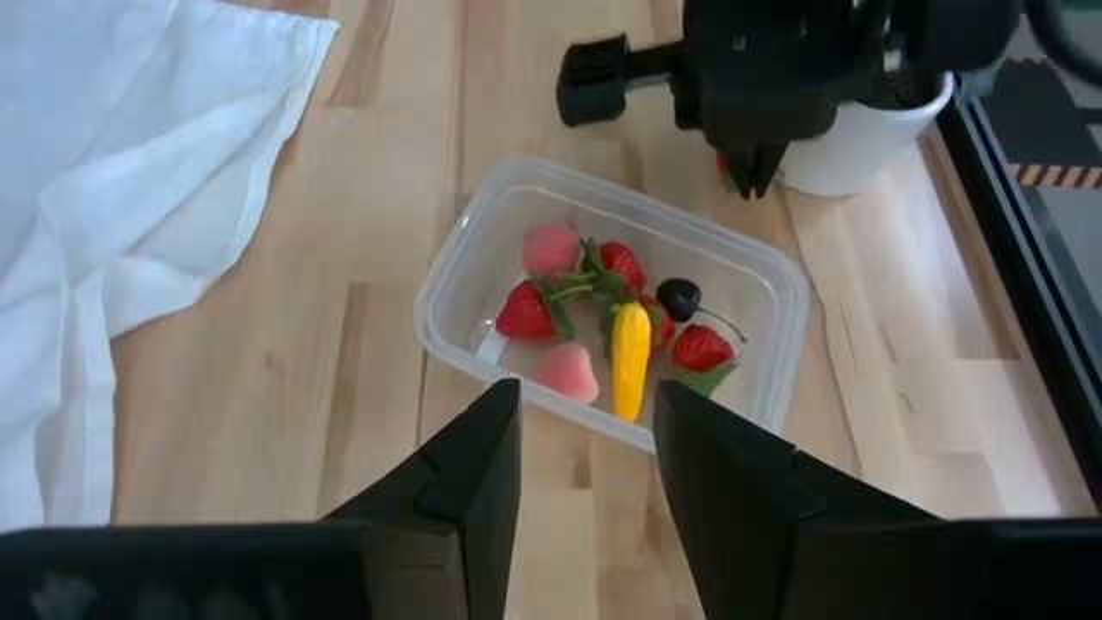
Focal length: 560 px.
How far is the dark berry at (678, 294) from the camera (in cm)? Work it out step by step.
True size ≈ 2.4 cm
Opposite edges: (667, 279), (693, 313)
Apparent size = √((693 − 667)² + (313 − 279)²) = 43 px
Distance from the camera = focal length × true size ÷ apparent size = 560 × 2.4 ÷ 43 = 31.3 cm
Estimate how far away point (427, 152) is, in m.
0.36
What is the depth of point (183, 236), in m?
0.31
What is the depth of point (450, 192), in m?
0.35
